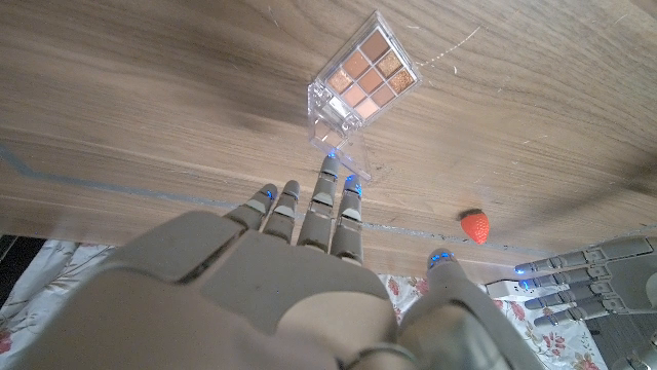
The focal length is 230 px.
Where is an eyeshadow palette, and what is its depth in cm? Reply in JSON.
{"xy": [368, 76], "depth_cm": 19.7}
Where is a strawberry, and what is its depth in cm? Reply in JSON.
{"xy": [475, 225], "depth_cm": 37.9}
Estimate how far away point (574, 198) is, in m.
0.366
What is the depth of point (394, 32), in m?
0.178
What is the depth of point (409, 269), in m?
0.653
